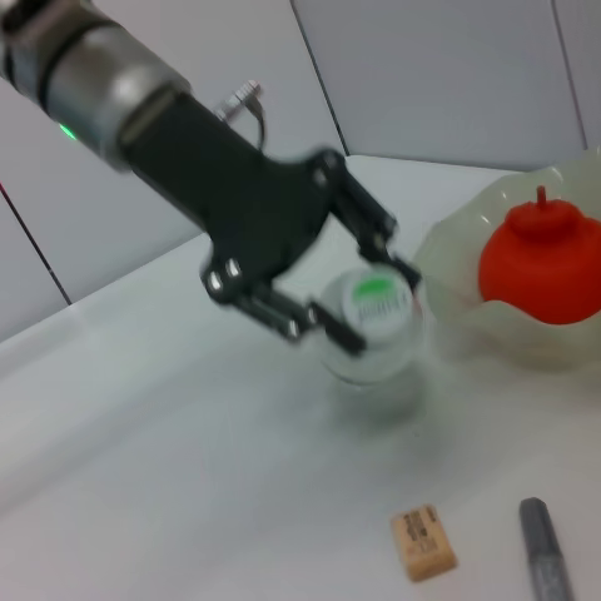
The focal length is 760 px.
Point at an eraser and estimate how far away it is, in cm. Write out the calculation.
Location: (423, 547)
Edge pixels: (409, 511), (435, 575)
Size in the image = √((435 − 409)² + (575 − 511)²) = 69 px
Real size ≈ 3.3 cm
Distance from the camera = focal length × real size / size in the image = 760 × 3.3 / 69 = 36.3 cm
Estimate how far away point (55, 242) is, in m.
0.88
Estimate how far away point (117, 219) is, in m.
0.91
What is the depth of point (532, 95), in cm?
66.1
